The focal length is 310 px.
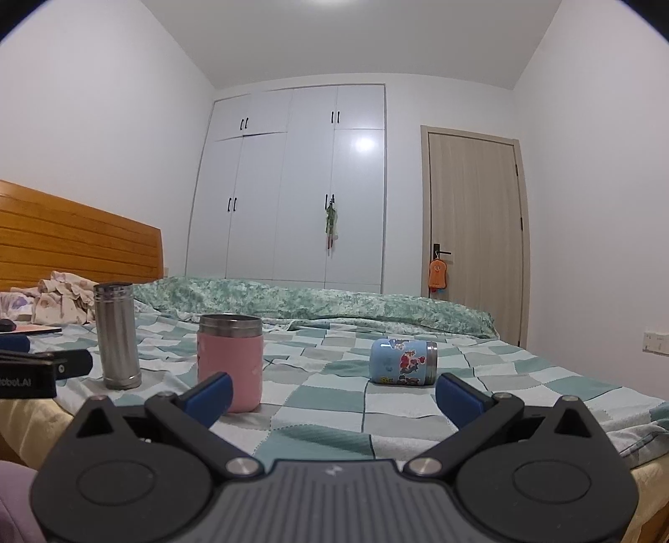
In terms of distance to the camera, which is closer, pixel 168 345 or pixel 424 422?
pixel 424 422

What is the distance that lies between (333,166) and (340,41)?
120.3 centimetres

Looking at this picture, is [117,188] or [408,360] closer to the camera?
[408,360]

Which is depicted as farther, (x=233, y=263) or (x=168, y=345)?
(x=233, y=263)

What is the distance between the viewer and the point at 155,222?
2.107 meters

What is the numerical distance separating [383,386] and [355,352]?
0.295 metres

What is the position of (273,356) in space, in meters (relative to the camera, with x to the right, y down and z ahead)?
(-0.132, 0.118, 0.661)

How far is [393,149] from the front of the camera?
2.324m

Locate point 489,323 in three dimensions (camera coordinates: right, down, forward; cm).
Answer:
(65.0, 8.9, 119.0)

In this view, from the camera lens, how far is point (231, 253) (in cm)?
250.9

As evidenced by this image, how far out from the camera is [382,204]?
7.646 feet

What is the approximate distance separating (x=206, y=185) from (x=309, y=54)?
1562 millimetres

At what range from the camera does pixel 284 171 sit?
2450 millimetres

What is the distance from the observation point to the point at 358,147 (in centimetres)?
236.3

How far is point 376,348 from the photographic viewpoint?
0.532 m

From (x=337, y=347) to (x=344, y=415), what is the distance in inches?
19.87

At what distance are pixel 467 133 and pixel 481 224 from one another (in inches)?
33.26

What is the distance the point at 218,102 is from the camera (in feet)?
8.441

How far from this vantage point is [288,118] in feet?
8.060

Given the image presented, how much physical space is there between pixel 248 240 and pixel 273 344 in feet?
6.204

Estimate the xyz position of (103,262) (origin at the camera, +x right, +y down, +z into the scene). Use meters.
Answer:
(-1.397, -0.242, 1.492)

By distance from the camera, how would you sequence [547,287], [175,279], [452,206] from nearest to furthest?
[175,279] → [547,287] → [452,206]

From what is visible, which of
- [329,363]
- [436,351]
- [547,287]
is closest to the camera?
[436,351]
